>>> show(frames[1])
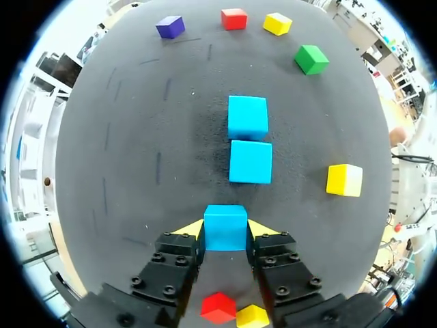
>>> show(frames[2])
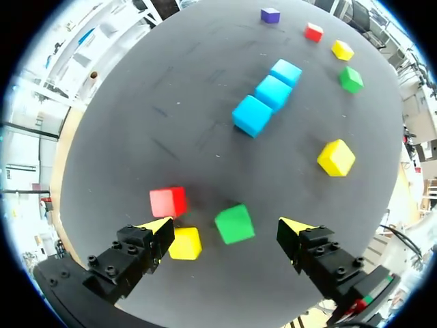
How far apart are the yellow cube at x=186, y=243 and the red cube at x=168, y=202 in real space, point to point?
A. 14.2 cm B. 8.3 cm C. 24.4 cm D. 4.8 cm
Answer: D
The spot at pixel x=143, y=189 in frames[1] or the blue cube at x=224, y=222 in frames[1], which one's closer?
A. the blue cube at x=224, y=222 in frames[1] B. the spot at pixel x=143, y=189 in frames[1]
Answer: A
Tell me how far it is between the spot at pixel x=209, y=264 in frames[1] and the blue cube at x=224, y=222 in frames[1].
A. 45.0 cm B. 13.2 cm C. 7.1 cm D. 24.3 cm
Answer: C
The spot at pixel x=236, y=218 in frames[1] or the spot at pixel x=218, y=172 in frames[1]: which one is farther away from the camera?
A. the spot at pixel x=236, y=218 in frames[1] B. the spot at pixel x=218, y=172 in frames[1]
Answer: B
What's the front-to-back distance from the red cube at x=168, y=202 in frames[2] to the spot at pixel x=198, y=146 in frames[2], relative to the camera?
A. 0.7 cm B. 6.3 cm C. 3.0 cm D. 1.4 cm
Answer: C
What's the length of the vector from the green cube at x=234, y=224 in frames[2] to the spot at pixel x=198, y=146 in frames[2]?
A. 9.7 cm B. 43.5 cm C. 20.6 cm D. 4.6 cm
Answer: A
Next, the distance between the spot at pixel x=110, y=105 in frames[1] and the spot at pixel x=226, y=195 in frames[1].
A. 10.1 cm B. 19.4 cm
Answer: B
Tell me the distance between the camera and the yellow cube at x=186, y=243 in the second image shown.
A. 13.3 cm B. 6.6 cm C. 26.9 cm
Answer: A
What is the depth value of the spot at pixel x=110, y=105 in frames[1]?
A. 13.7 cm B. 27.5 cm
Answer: A
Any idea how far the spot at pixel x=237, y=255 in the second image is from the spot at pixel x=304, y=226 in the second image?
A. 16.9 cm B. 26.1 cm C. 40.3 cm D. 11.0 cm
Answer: D
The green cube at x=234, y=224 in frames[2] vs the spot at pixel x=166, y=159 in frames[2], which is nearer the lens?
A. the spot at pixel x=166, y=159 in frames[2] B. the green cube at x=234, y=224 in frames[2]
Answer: B
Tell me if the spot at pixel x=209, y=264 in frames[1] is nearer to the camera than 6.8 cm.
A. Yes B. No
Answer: B
